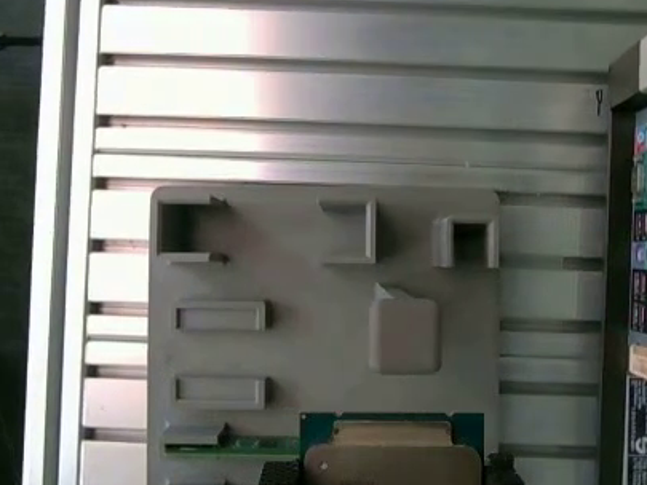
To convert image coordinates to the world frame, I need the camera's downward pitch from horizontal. about 86 degrees
